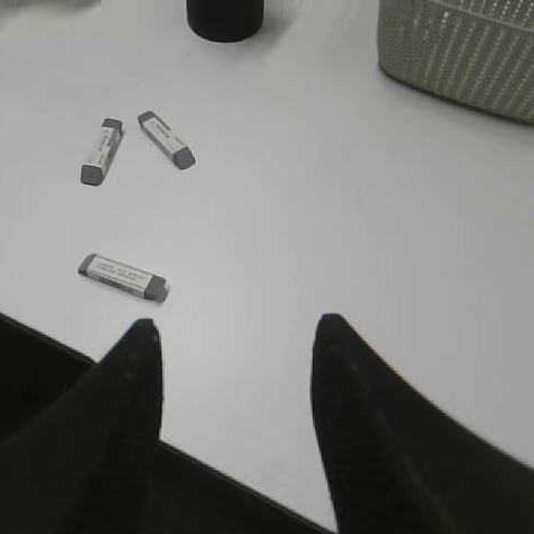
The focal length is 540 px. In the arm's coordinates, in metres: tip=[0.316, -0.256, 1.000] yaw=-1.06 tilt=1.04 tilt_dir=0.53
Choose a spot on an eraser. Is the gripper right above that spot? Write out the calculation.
Eraser: pixel (152, 125)
Where the gripper would land: (245, 521)
Offset right in the image ≈ -0.069 m
Offset up in the image ≈ 0.288 m
Image right, in the arm's axes = (cos(yaw), sin(yaw)) = (cos(-1.06), sin(-1.06)) = (0.489, -0.872)
Image up, in the arm's axes = (-sin(yaw), cos(yaw)) = (0.872, 0.489)
Move = offset right * image right + offset up * image up = -0.069 * (0.489, -0.872) + 0.288 * (0.872, 0.489) = (0.217, 0.201) m
Goal = tip + move = (0.316, -0.256) + (0.217, 0.201) = (0.533, -0.055) m
Distance to move = sqrt(0.217^2 + 0.201^2) = 0.296 m
Lined up (within 0.02 m)? 0.296 >= 0.02, so no
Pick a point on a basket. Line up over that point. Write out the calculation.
Basket: pixel (518, 60)
Where the gripper would land: (245, 521)
Offset right in the image ≈ 0.214 m
Offset up in the image ≈ 0.304 m
Image right, in the arm's axes = (cos(yaw), sin(yaw)) = (cos(-1.06), sin(-1.06)) = (0.489, -0.872)
Image up, in the arm's axes = (-sin(yaw), cos(yaw)) = (0.872, 0.489)
Move = offset right * image right + offset up * image up = 0.214 * (0.489, -0.872) + 0.304 * (0.872, 0.489) = (0.370, -0.038) m
Goal = tip + move = (0.316, -0.256) + (0.370, -0.038) = (0.686, -0.294) m
Distance to move = sqrt(0.370^2 + (-0.038)^2) = 0.372 m
Lined up to begin with (within 0.02 m)? 0.372 >= 0.02, so no
